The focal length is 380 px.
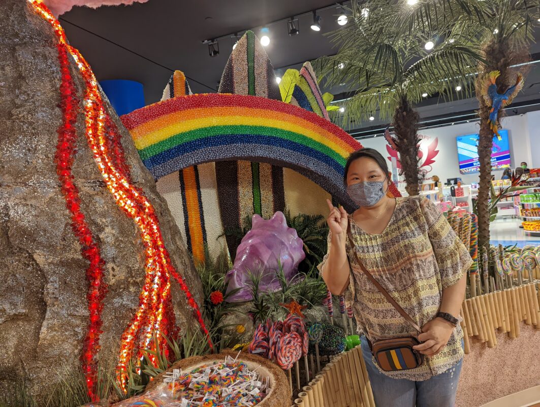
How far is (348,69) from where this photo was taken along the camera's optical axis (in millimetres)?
4133

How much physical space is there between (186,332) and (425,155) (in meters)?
11.1

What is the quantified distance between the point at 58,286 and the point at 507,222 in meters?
12.0

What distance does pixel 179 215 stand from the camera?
8.54 ft

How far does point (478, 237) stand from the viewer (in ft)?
10.5

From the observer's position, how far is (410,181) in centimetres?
377

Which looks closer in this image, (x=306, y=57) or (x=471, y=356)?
(x=471, y=356)

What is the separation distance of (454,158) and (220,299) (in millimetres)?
12019

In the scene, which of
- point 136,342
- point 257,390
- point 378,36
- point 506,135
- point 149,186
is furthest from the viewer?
point 506,135

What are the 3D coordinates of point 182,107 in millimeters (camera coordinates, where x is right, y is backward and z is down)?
(-516, -2219, -565)

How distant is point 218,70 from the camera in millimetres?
6621

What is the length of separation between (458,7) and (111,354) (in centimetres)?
391

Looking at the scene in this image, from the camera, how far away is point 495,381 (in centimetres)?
263

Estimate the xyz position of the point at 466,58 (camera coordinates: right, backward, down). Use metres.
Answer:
(1.94, -3.71, -1.43)

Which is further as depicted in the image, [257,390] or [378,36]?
[378,36]

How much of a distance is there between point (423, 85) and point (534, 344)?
255 cm

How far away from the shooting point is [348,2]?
4.88m

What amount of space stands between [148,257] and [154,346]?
0.38m

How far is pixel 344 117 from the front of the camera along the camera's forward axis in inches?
199

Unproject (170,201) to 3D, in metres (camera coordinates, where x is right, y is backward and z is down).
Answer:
(-0.68, -2.58, -0.02)

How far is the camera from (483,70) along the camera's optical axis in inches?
130

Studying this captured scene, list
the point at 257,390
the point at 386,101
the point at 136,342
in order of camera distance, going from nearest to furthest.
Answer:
the point at 257,390 → the point at 136,342 → the point at 386,101

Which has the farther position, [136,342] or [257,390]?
[136,342]
